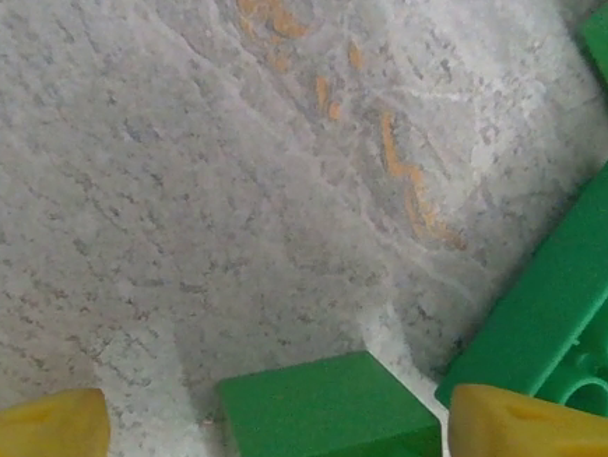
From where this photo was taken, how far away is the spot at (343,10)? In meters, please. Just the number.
0.100

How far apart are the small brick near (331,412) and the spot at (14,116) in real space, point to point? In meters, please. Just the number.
0.072

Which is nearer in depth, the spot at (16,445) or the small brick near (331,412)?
spot at (16,445)

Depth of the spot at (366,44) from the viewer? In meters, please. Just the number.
0.102

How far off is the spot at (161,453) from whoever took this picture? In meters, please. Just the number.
0.104

